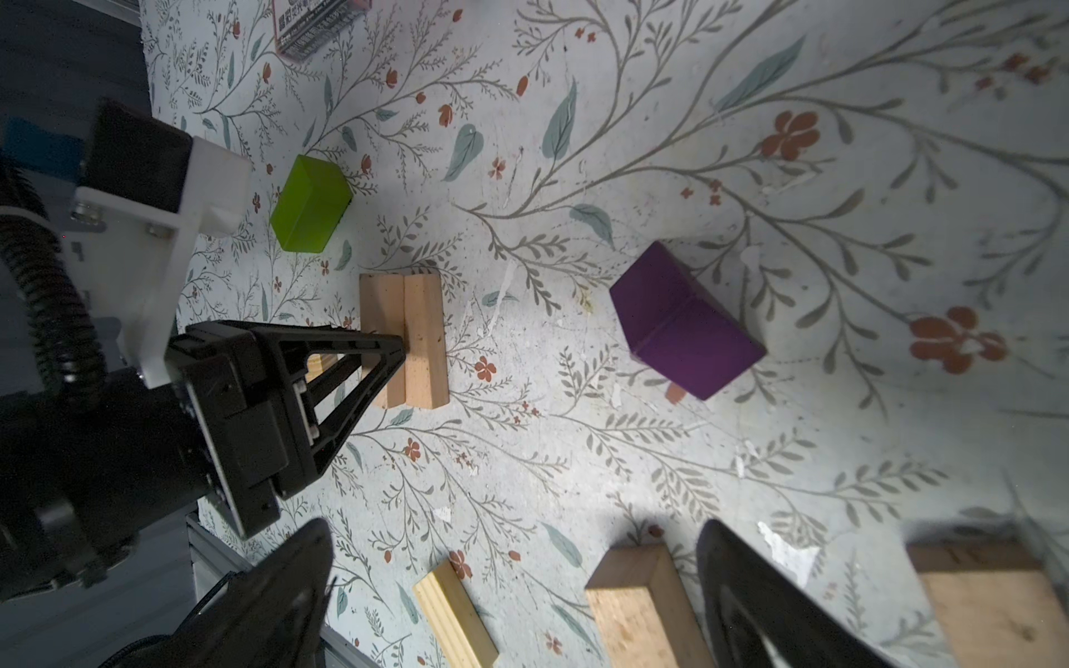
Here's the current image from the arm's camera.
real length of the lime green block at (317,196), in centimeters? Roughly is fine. Roughly 7 cm
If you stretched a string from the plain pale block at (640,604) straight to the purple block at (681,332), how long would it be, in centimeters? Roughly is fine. Roughly 10 cm
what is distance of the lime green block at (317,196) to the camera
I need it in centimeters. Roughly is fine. Roughly 25 cm
